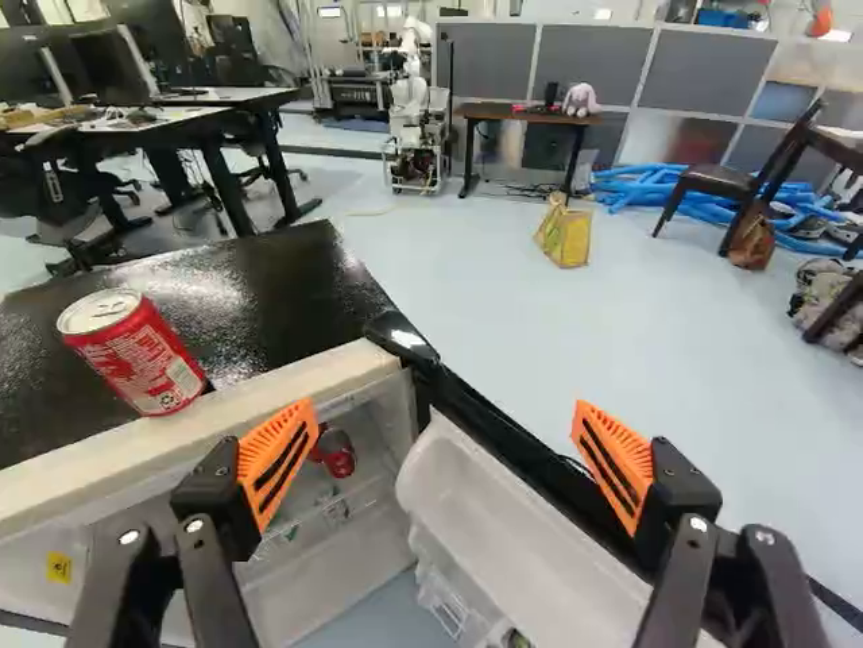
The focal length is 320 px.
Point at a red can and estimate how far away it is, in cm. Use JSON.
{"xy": [136, 354], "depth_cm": 24.1}
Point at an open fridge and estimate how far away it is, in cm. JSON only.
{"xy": [242, 290], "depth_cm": 43.2}
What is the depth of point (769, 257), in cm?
198.5
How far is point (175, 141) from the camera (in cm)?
134.5
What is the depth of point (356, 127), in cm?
475.3
